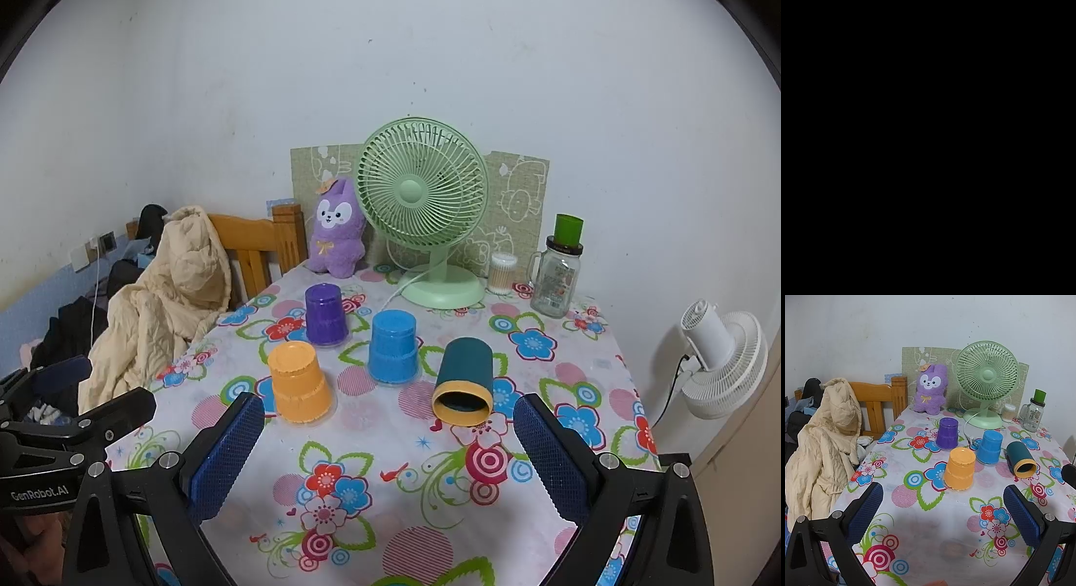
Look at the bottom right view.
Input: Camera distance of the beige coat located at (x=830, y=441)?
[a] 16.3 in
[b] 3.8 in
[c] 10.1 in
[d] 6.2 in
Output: [a] 16.3 in
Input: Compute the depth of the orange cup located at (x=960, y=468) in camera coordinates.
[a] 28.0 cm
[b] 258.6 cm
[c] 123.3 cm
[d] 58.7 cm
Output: [a] 28.0 cm
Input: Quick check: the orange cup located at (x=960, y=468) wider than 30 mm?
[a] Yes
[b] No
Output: [a] Yes
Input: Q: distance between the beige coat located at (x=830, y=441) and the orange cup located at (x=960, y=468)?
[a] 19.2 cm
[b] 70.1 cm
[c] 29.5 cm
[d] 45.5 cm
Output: [d] 45.5 cm
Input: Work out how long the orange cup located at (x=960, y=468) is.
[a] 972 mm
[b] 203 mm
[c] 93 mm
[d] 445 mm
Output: [c] 93 mm
